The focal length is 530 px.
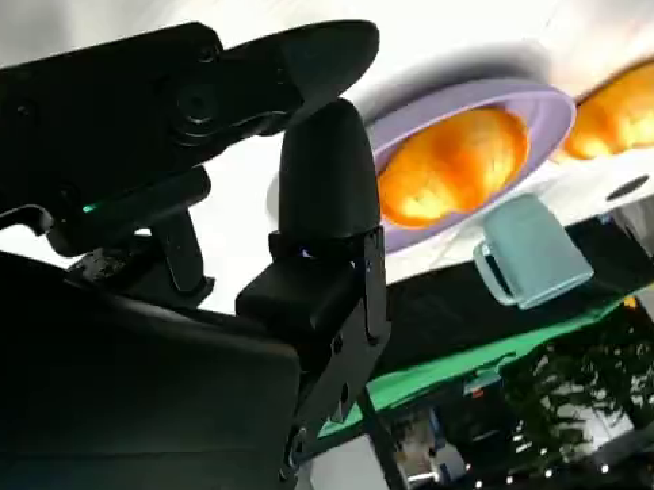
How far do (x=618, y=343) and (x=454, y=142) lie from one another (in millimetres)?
4296

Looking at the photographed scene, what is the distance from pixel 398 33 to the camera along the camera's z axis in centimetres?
22.6

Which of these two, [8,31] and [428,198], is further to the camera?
[428,198]

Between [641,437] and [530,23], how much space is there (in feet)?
16.082

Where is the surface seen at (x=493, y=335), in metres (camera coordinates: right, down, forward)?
(0.307, 0.166, 0.998)

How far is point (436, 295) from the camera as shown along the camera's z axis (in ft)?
3.336

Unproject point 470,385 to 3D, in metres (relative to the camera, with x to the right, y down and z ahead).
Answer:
(0.391, 0.383, 1.481)

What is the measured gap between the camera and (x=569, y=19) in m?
0.272

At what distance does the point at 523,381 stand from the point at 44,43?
14.609ft

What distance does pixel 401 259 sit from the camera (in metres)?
0.561

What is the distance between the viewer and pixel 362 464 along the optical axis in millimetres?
2261

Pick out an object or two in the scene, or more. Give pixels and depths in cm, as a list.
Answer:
- plate [498,91]: 26.0 cm

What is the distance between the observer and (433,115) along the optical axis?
0.252m

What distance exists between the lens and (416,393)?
114.3 centimetres

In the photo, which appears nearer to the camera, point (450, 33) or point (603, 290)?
point (450, 33)

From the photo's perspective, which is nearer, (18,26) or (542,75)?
(18,26)

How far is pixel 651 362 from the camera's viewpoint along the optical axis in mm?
3889
